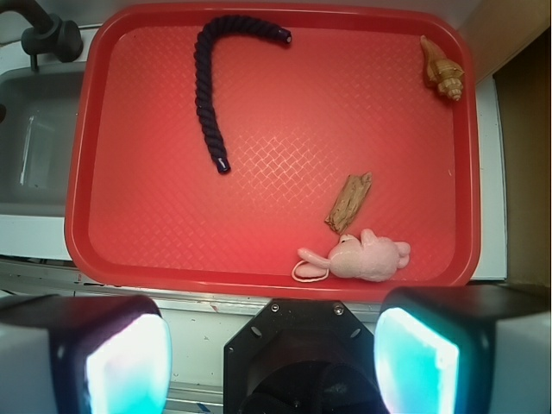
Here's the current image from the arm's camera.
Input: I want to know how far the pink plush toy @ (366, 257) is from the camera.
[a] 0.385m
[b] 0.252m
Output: b
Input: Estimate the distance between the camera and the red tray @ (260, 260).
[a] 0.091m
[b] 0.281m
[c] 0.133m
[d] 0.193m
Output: b
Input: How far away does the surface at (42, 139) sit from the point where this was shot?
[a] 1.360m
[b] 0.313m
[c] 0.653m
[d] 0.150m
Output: b
